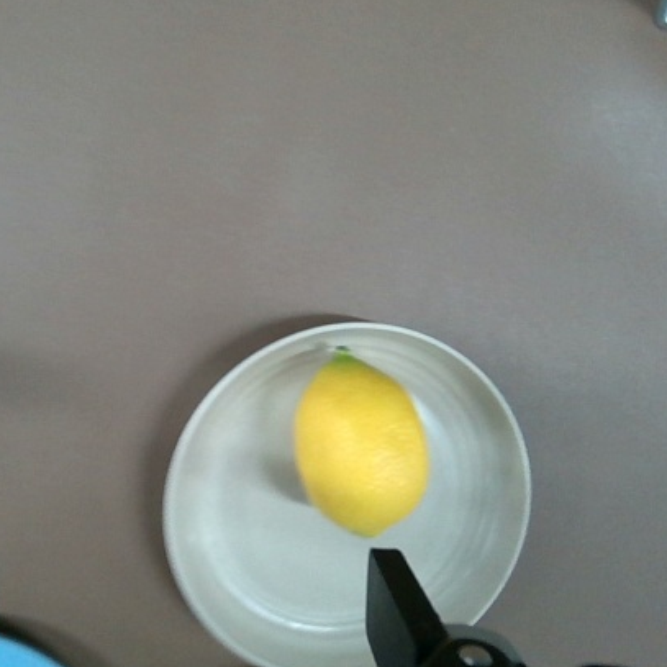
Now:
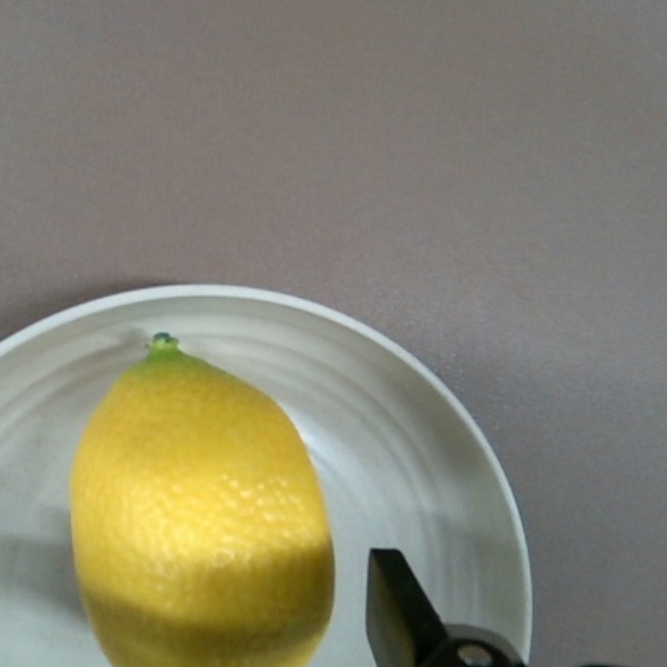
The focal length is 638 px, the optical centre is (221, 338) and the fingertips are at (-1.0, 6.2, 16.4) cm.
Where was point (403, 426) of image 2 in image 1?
[464, 402]
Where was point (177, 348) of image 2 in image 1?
[350, 354]
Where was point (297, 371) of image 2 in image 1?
[408, 367]
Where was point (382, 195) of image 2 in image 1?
[458, 269]
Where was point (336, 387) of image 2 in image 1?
[429, 377]
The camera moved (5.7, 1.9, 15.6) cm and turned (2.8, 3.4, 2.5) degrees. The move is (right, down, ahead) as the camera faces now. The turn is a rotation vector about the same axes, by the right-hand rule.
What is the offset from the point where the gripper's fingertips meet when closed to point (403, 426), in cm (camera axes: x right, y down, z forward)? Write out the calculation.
In image 1: (464, 402)
Lens distortion: small
Corrected for the turn = (464, 402) rotated by (-2.8, -3.4, -2.5) degrees = (426, 422)
Shift in x = 426 - 403 = 23 px
Pixels from centre = 426 - 221 = 205 px
Depth = (focal length × move right - pixels from centre × move ahead) / shift = (638 × 5.7 - 205 × 15.6) / 23 = (3636.6 - 3198) / 23 = 438.6 / 23 = 19.1 cm
Right of the camera = (x - centre x) × depth / focal length = (403 - 221) × 19.1 / 638 = 5.4 cm
Down from the camera = (y - centre y) × depth / focal length = (426 - 338) × 19.1 / 638 = 2.6 cm
Offset = (right, down, depth) - fingertips = (5.4, 2.6, 19.1) - (-1.0, 6.2, 16.4) = (6.4, -3.6, 2.7) cm
Between the fingers? no
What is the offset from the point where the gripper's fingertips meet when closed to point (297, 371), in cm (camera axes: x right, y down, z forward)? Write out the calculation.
In image 1: (408, 367)
Lens distortion: small
Corrected for the turn = (408, 367) rotated by (-2.8, -3.4, -2.5) degrees = (370, 390)
Shift in x = 370 - 297 = 73 px
Pixels from centre = 370 - 221 = 149 px
Depth = (focal length × move right - pixels from centre × move ahead) / shift = (638 × 5.7 - 149 × 15.6) / 73 = (3636.6 - 2324.4) / 73 = 1312.2 / 73 = 18.0 cm
Right of the camera = (x - centre x) × depth / focal length = (297 - 221) × 18.0 / 638 = 2.1 cm
Down from the camera = (y - centre y) × depth / focal length = (371 - 338) × 18.0 / 638 = 0.9 cm
Offset = (right, down, depth) - fingertips = (2.1, 0.9, 18.0) - (-1.0, 6.2, 16.4) = (3.1, -5.3, 1.6) cm
Between the fingers? no
